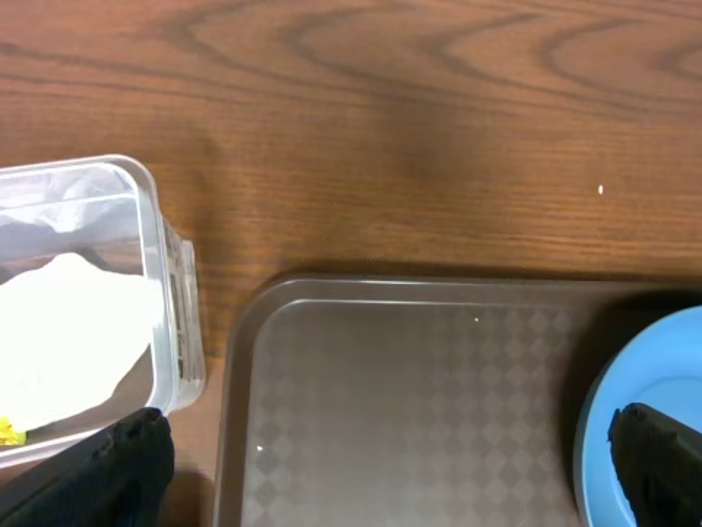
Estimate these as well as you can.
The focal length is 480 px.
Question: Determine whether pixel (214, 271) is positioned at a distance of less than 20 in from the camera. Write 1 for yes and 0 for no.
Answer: 1

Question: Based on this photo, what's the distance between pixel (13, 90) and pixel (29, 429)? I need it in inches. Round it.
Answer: 9 in

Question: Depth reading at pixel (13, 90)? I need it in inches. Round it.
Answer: 14 in

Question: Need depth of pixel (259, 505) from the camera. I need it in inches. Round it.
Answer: 11 in

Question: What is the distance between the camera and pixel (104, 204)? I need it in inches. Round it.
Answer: 11 in

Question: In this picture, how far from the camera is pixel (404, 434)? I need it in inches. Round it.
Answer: 12 in

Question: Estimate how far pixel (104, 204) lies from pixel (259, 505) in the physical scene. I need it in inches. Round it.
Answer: 8 in

